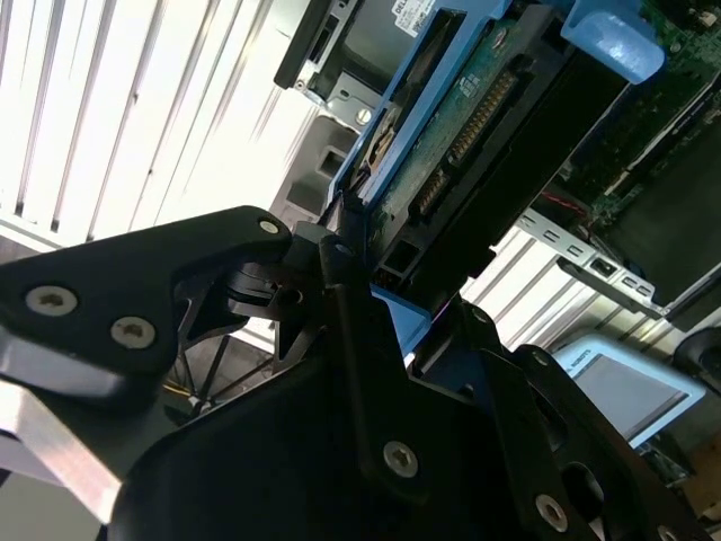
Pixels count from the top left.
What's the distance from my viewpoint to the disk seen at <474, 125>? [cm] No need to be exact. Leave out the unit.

11

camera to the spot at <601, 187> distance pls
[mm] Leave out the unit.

383

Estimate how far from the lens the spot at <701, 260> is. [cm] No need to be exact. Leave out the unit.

34

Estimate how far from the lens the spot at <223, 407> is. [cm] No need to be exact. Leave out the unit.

7

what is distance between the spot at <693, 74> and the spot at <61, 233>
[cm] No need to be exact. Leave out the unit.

64

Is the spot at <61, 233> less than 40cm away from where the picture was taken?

No

